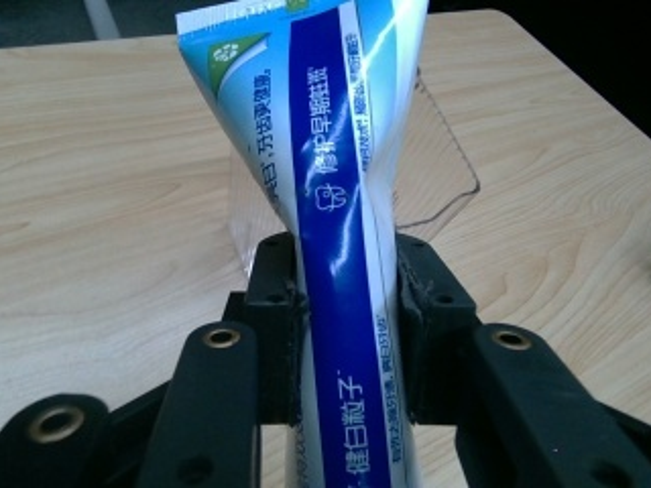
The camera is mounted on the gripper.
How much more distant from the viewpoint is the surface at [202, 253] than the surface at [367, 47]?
Approx. 19.7 centimeters.
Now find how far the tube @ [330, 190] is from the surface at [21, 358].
Approx. 22.1 centimeters.
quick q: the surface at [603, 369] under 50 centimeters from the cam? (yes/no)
Yes.
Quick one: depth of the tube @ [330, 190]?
Approx. 8.7 centimeters.
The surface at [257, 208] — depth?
Approx. 23.1 centimeters.
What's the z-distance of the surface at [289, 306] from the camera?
Approx. 7.7 centimeters.
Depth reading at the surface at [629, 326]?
Approx. 35.6 centimeters.
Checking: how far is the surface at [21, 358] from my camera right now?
Approx. 22.1 centimeters.
